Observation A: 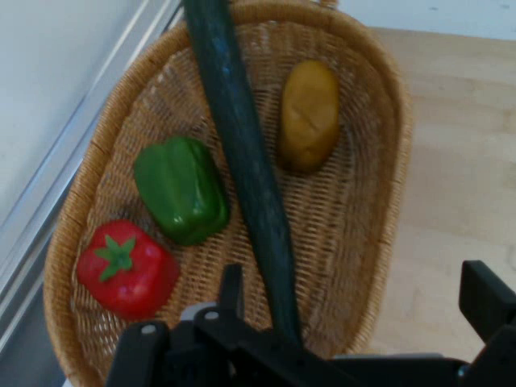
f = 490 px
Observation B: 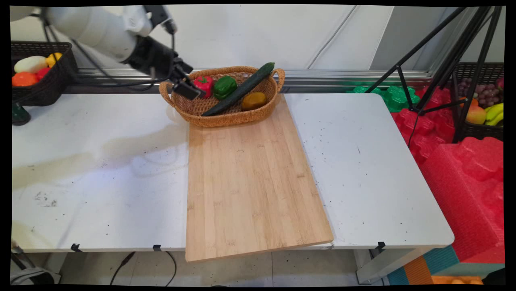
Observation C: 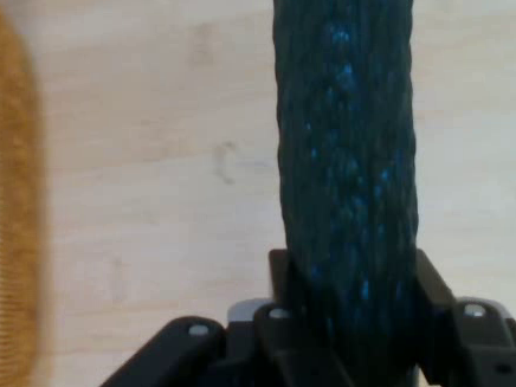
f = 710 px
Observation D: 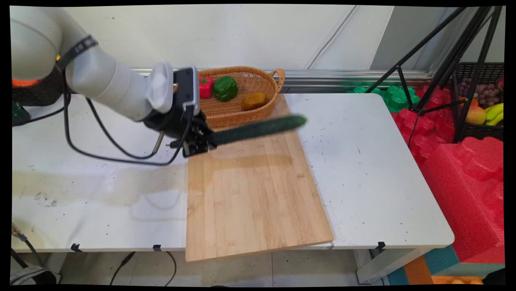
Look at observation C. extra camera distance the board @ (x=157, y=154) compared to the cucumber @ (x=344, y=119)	9 in
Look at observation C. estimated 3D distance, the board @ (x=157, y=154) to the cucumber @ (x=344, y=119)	10 in
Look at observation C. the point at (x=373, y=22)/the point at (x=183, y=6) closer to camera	The point at (x=373, y=22)
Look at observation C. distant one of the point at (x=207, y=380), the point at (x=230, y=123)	The point at (x=230, y=123)
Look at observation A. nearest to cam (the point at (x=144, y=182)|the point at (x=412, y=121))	The point at (x=412, y=121)
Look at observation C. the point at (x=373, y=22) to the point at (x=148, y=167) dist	10 in
